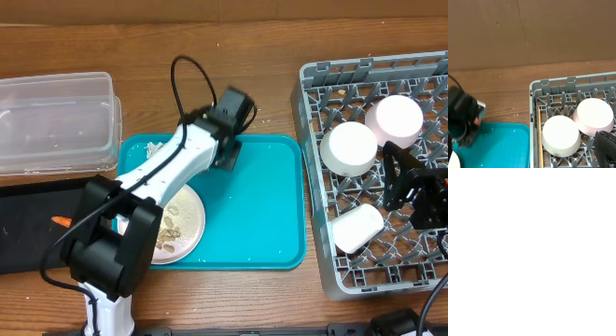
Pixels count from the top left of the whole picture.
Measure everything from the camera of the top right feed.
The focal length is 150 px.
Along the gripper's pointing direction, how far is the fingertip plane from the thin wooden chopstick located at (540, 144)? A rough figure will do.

11 in

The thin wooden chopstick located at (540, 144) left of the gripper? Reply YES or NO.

NO

